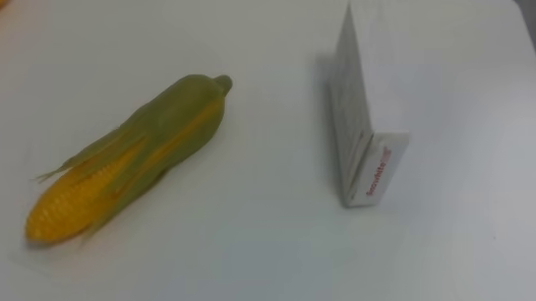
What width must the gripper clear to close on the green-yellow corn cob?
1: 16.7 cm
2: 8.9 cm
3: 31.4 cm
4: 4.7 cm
4
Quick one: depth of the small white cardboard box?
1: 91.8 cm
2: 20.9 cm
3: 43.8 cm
3
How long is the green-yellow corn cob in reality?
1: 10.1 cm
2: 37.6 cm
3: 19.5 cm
3
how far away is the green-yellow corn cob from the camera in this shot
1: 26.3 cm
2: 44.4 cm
2
